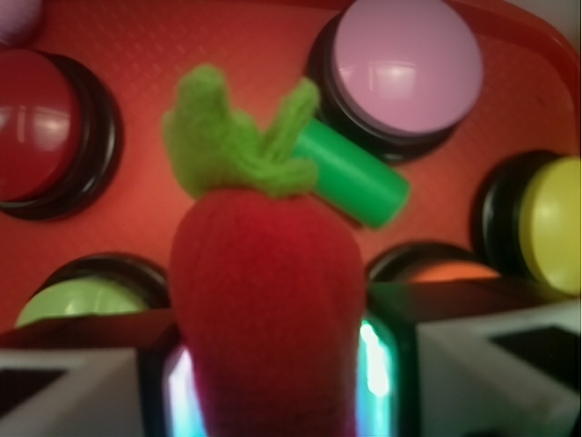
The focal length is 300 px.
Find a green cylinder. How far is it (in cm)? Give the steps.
Pixel: (356, 182)
Endpoints: (330, 202), (365, 151)
Span in the image = √((365 − 330)² + (202 − 151)²) = 62 px
Physical span ≈ 2.8 cm
Depth = focal length × physical span / span in the image = 300 × 2.8 / 62 = 13.5 cm
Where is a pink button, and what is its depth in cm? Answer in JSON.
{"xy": [406, 61], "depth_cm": 12.8}
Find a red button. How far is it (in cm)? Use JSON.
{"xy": [39, 102], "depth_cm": 12.0}
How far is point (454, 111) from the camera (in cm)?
13.0
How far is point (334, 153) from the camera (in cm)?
13.3
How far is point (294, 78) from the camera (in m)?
0.159
